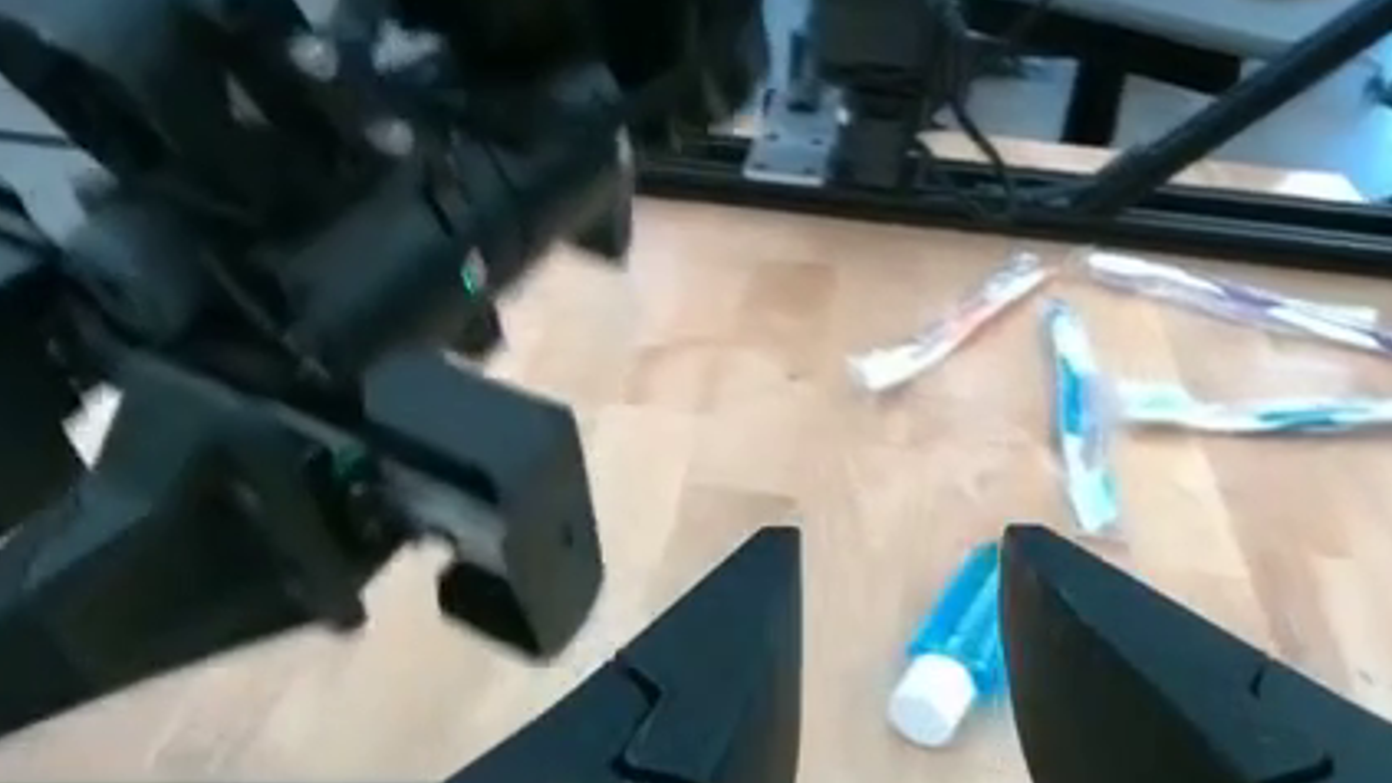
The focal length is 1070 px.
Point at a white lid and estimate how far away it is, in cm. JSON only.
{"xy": [936, 689], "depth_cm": 34.8}
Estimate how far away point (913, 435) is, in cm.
49.3
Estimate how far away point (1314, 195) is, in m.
0.758
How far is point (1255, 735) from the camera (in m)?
0.064
